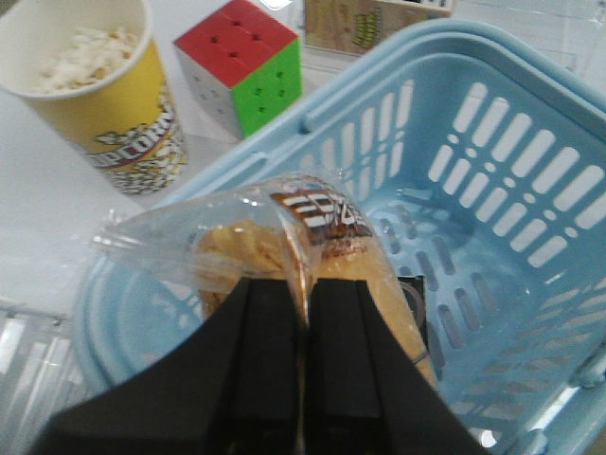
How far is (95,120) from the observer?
0.352m

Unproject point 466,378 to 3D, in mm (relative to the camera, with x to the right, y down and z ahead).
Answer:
(134, 141, 384)

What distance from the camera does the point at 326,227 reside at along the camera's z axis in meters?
0.151

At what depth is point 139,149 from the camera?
409 mm

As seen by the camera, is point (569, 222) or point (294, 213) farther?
point (569, 222)

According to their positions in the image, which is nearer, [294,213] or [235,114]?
[294,213]

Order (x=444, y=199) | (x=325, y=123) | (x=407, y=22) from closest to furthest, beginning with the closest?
(x=325, y=123) → (x=444, y=199) → (x=407, y=22)

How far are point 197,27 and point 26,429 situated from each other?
0.389m

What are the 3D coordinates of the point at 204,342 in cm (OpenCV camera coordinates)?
(-1.8, 2.5, 8.5)

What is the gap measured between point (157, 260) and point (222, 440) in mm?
100

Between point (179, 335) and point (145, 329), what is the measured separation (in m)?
0.041

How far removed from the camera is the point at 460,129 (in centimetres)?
36.9

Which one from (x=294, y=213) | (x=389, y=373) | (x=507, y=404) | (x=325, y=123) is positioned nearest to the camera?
(x=389, y=373)

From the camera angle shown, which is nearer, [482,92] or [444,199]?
[482,92]

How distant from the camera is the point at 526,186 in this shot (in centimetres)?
35.2

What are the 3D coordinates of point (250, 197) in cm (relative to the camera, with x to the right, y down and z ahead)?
(-1.8, -0.3, 15.5)

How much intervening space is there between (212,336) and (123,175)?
1.278 ft

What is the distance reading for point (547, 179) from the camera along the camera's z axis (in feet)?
1.104

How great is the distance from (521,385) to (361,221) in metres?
0.179

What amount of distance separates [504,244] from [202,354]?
0.384m

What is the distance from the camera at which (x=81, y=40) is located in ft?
1.221

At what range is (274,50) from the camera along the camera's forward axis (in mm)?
437

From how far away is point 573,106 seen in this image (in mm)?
285
